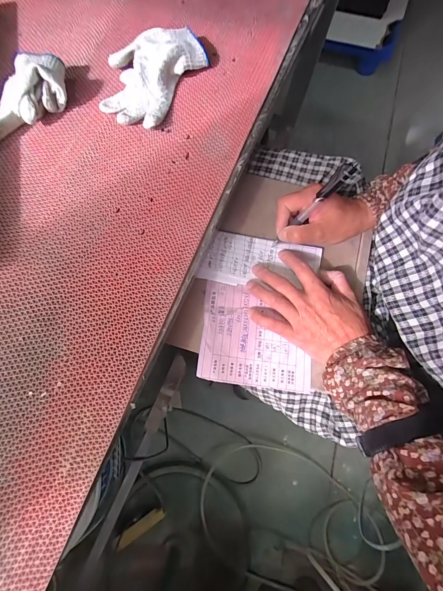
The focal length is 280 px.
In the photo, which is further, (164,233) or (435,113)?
(435,113)

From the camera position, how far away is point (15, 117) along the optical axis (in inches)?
14.55

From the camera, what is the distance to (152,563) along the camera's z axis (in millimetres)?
793

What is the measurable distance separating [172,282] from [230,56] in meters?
0.364

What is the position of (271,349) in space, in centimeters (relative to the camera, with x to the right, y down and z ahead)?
(6.3, 7.0, 37.9)

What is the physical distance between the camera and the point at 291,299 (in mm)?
364

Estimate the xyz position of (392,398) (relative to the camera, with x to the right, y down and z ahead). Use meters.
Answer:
(0.169, 0.103, 0.298)

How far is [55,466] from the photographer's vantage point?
280 millimetres

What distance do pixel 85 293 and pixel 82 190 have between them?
0.479ft

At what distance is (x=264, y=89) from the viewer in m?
0.420

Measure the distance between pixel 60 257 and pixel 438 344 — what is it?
41.7cm

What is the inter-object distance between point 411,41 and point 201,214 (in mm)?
1557

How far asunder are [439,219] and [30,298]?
1.378 feet

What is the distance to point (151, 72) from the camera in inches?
15.33

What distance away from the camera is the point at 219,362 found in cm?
37.0

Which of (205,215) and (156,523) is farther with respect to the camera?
(156,523)

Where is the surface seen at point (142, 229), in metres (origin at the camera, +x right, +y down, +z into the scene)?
(-0.102, -0.085, 0.356)

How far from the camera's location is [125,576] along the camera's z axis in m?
0.764

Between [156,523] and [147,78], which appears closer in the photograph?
[147,78]

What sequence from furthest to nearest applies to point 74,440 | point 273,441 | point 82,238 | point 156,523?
point 273,441
point 156,523
point 82,238
point 74,440

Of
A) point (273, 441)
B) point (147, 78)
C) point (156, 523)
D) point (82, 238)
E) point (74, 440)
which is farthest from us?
point (273, 441)

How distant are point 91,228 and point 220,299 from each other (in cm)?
19.2

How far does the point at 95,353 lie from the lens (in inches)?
12.27
